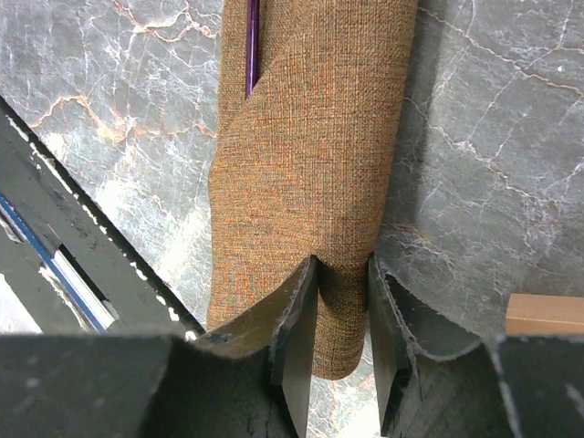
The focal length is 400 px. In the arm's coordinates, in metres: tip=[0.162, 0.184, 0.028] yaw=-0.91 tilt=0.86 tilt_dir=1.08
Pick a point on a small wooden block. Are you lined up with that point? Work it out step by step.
Small wooden block: at (550, 314)
Going straight down, the gripper lands at: (342, 264)
Offset right in the picture ≈ 0.071 m
Offset up in the picture ≈ -0.010 m
Picture right, in the arm's axes = (cos(yaw), sin(yaw)) = (cos(-0.91), sin(-0.91)) = (0.614, -0.790)
Picture up, in the arm's axes = (-sin(yaw), cos(yaw)) = (0.790, 0.614)
Move = offset right · picture right + offset up · picture up = 0.071 · (0.614, -0.790) + (-0.010) · (0.790, 0.614) = (0.036, -0.062) m
New position = tip + move = (0.162, 0.184) + (0.036, -0.062) = (0.198, 0.122) m
Distance to move = √(0.036² + (-0.062)²) = 0.072 m
Lined up (within 0.02 m)? 0.072 ≥ 0.02, so no
